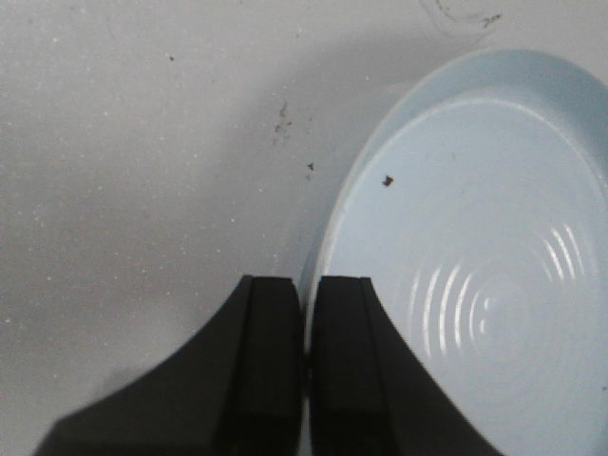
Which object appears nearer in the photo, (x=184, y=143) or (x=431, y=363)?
(x=184, y=143)

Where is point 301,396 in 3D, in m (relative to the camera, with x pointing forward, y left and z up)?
(0.078, 0.001, -0.032)

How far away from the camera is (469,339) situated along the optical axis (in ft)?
0.54

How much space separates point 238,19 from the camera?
14.0 cm

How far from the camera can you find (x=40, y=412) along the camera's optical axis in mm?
125

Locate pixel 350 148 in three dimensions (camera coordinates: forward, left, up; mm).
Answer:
(154, -15, 19)

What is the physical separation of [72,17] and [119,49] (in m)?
0.01

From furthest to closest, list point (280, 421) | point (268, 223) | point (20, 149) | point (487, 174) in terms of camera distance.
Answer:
point (487, 174)
point (268, 223)
point (20, 149)
point (280, 421)

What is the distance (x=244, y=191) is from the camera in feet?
0.47

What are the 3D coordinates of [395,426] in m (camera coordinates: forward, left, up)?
(0.070, -0.013, -0.033)

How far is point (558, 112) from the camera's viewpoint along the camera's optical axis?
0.579 ft

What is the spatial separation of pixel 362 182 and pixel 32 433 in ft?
0.38

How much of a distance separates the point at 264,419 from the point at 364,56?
12.0 centimetres

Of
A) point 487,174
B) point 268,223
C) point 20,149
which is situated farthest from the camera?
point 487,174

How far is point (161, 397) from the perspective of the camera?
0.07 metres

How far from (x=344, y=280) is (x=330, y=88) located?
0.07 m

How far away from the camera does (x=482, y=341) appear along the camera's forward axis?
0.545ft

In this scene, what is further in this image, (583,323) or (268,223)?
(583,323)

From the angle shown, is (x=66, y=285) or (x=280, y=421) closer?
(x=280, y=421)

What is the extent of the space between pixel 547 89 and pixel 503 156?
0.03m

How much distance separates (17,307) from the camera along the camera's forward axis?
122 mm

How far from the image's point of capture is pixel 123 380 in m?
0.13

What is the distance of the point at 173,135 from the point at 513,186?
0.12m
